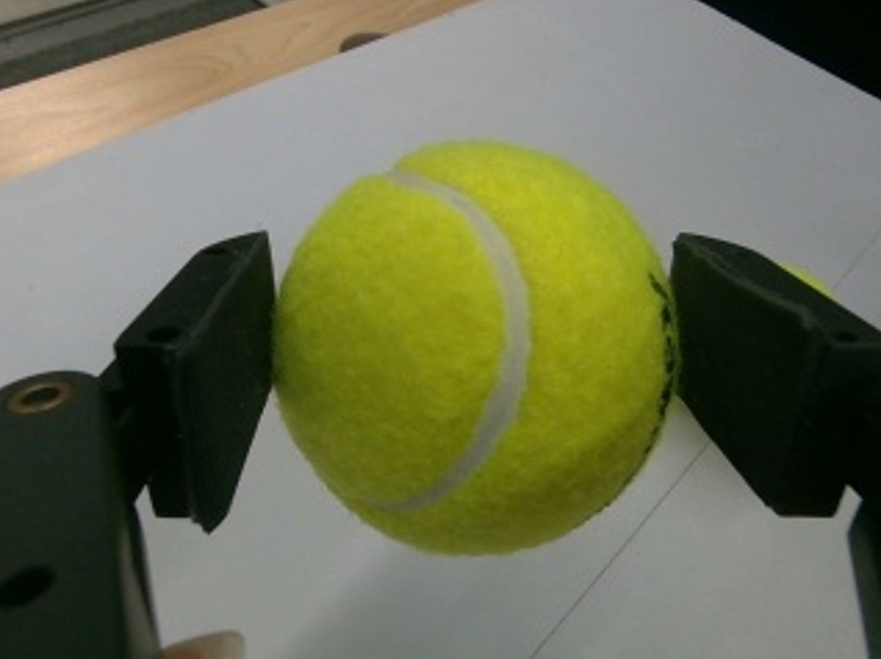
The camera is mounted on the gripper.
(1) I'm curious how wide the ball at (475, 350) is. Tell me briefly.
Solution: Approximately 6.3 cm.
